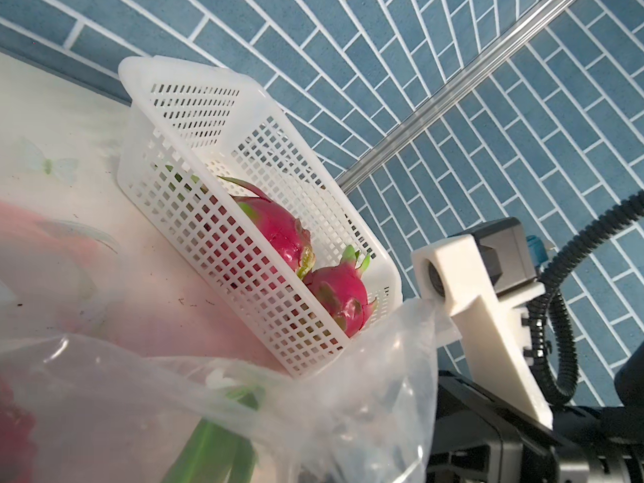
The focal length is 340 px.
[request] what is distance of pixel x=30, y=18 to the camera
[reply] 35.0 centimeters
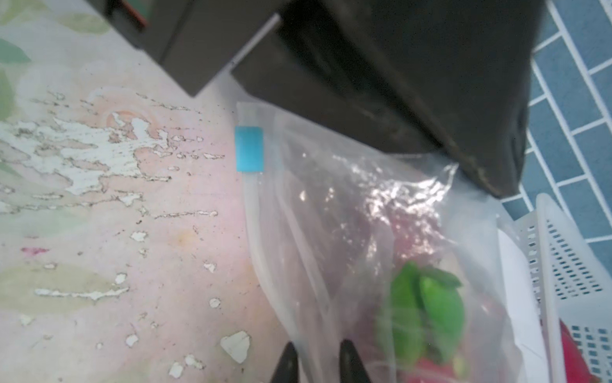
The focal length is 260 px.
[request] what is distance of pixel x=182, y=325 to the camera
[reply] 17.0 centimeters
